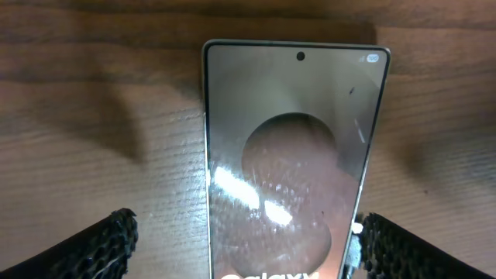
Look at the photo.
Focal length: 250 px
Compared with the jaws, the phone at x=293, y=92 is off to the right.
Per the wrist feed, pointing the jaws at the phone at x=293, y=92 needs a move up.
